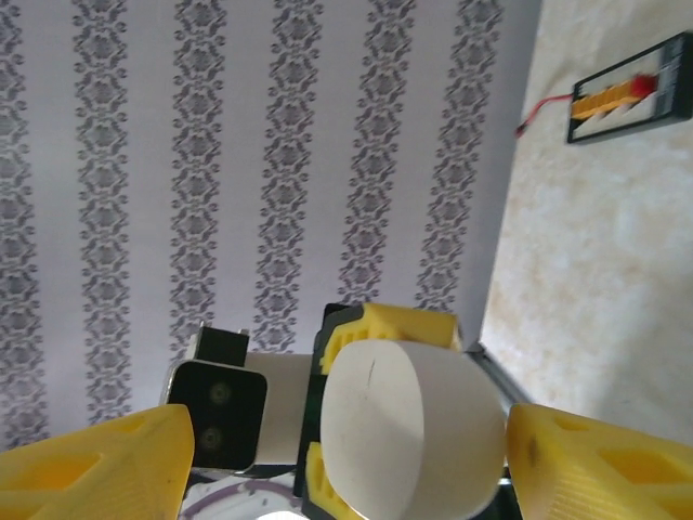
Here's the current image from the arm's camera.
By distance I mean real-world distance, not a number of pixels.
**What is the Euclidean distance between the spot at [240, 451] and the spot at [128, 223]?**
57.5 centimetres

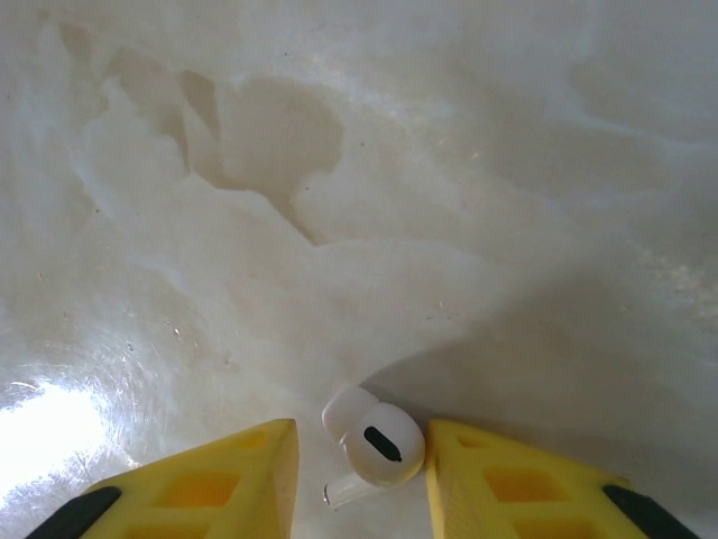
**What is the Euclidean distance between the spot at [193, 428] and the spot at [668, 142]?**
12.4 centimetres

